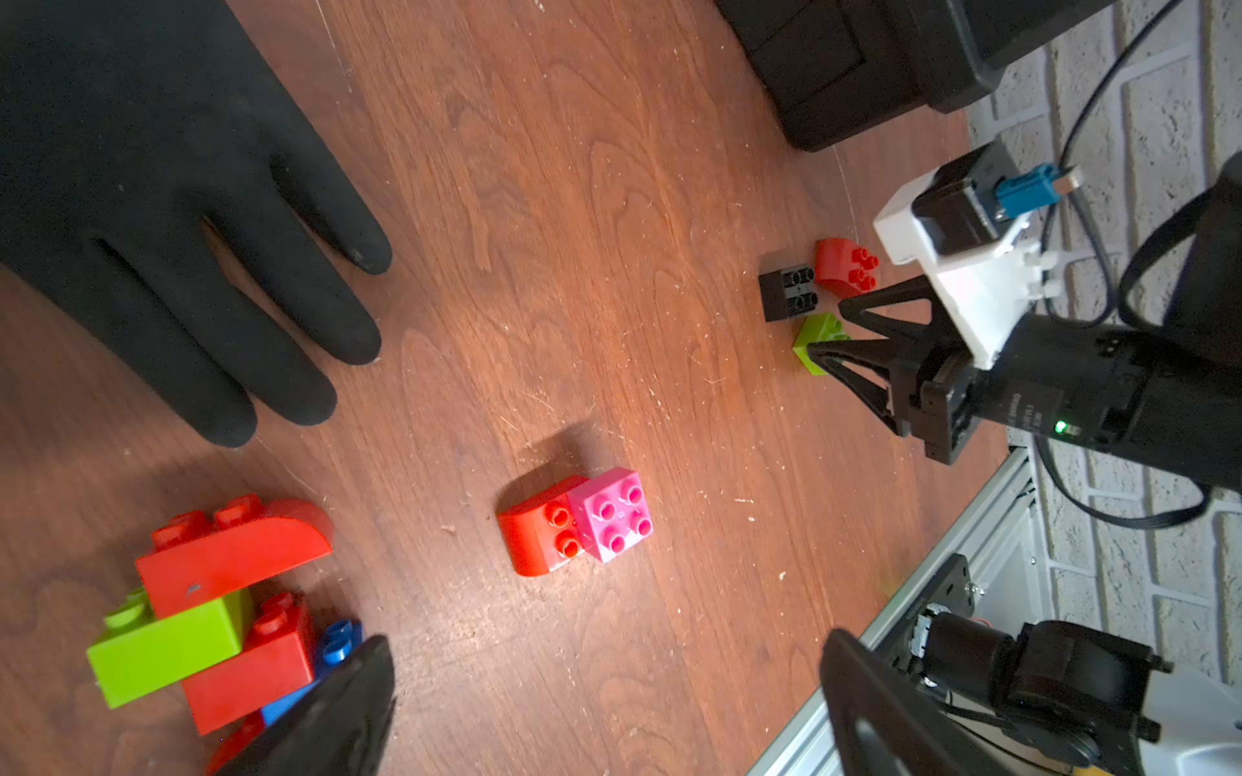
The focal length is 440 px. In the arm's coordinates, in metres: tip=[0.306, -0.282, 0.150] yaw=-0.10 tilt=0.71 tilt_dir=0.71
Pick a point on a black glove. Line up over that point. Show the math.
Black glove: at (168, 202)
Where the gripper would land: (470, 512)
Gap right in the image ≈ -0.101 m
Gap up in the image ≈ 0.111 m
Image right, in the arm's axes = (cos(yaw), sin(yaw)) = (cos(-0.10), sin(-0.10)) = (0.995, -0.100)
Image up, in the arm's axes = (-sin(yaw), cos(yaw)) = (0.100, 0.995)
Move = gap right * image right + gap up * image up = -0.101 * (0.995, -0.100) + 0.111 * (0.100, 0.995) = (-0.089, 0.121) m
Goal = tip + move = (0.306, -0.282) + (-0.089, 0.121) = (0.217, -0.161) m
Length of the move = sqrt((-0.089)^2 + 0.121^2) = 0.150 m
Lined up before the move (within 0.02 m)? 0.150 >= 0.02, so no
